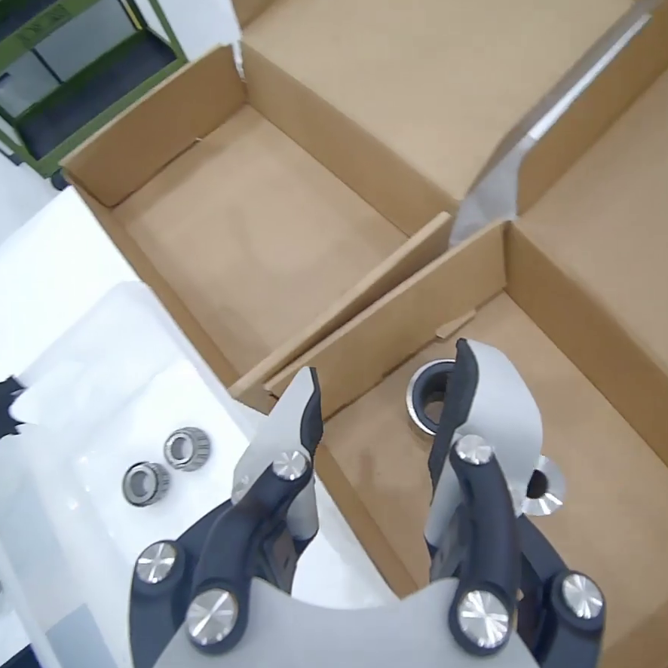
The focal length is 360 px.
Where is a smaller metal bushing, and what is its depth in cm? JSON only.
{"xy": [186, 449], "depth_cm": 30.9}
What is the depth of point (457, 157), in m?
0.260
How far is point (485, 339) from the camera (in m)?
0.291
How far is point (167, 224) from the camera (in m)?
0.369
